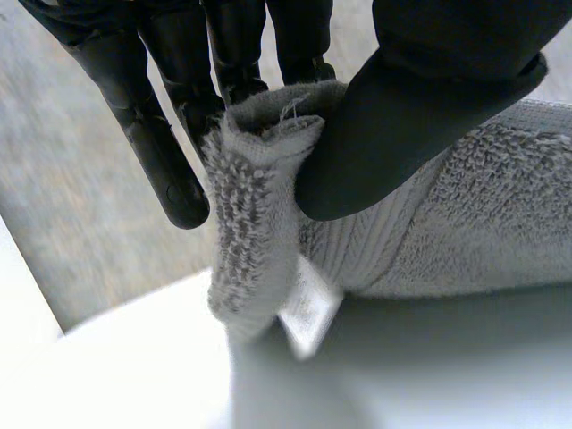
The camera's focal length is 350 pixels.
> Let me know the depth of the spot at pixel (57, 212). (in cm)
55.2 cm
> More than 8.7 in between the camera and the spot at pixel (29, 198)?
Yes
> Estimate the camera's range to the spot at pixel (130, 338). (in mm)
440 mm
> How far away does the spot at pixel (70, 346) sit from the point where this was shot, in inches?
19.1 in
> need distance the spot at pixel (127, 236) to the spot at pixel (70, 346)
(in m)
0.180 m
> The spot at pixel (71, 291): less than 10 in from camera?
No
